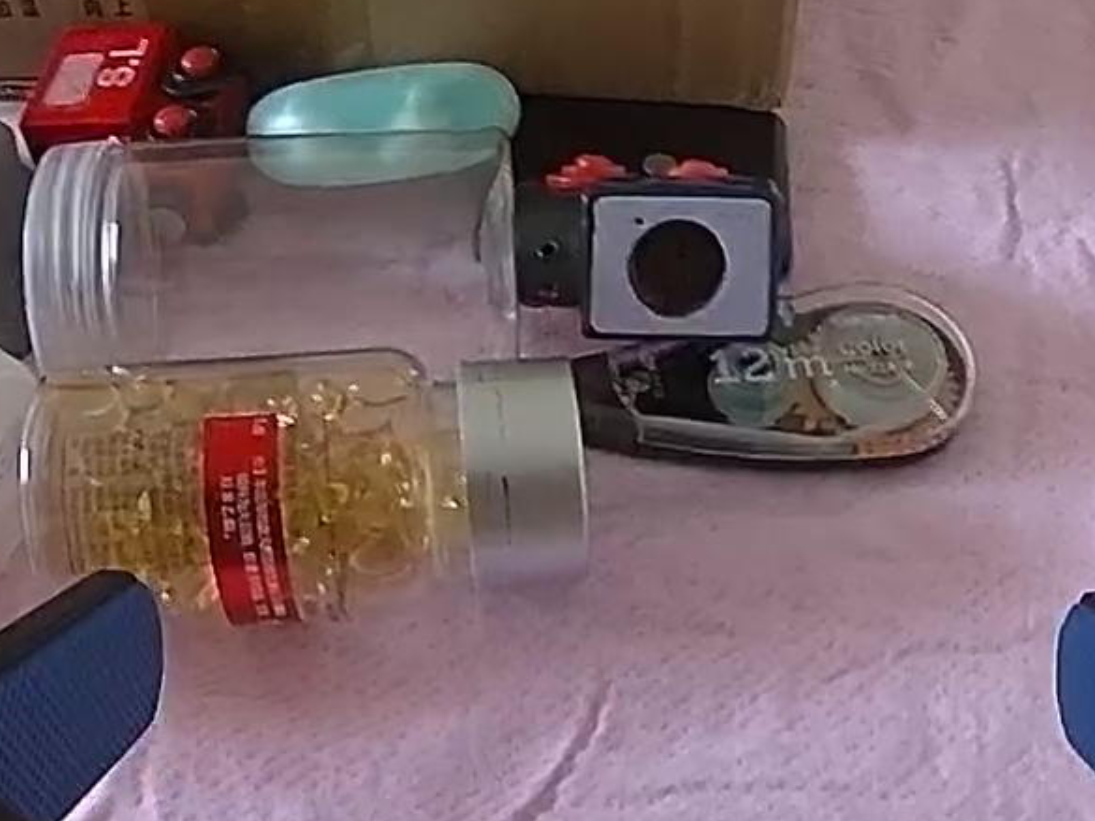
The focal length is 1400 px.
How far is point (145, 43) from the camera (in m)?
0.306
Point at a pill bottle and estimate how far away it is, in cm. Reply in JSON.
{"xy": [270, 487], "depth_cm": 21.1}
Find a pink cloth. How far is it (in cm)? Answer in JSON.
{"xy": [779, 739], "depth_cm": 22.7}
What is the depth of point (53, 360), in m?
0.236
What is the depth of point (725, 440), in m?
0.260
